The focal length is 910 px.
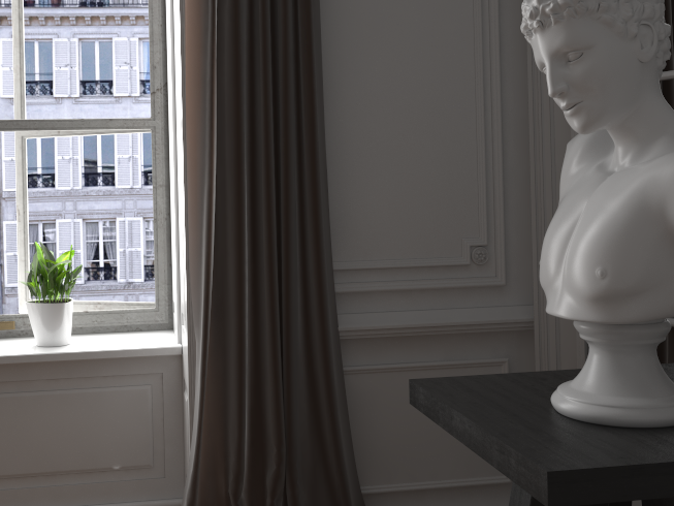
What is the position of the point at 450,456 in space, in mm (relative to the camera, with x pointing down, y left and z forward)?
(660, -366, 3062)

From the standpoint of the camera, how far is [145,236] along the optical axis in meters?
6.25

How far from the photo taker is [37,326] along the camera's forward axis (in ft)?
10.4

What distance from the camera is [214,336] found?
9.08ft

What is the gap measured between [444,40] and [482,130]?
1.05ft

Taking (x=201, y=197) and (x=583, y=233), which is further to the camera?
(x=201, y=197)

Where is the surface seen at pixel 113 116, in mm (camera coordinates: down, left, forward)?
(-940, 1543, 6158)

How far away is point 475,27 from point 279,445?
147 cm

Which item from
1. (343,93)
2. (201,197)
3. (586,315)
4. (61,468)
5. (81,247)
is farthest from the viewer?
(81,247)

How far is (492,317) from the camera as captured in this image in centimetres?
302

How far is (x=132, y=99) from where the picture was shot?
618 cm

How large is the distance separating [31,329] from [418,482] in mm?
1517

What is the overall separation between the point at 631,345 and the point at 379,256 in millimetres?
1204

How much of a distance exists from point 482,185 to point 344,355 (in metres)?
0.72

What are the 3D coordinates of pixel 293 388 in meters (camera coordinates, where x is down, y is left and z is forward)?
(0.40, 0.13, 2.76)

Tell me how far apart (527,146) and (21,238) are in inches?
83.8

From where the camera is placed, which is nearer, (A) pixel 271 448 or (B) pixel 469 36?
(A) pixel 271 448

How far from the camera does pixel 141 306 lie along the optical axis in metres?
3.66

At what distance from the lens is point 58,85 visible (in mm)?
6083

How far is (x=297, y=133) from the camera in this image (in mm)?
2801

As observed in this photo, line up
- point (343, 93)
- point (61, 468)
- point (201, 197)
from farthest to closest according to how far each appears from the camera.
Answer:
point (61, 468) > point (343, 93) > point (201, 197)

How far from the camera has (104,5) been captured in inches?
240

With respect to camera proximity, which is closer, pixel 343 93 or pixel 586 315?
pixel 586 315
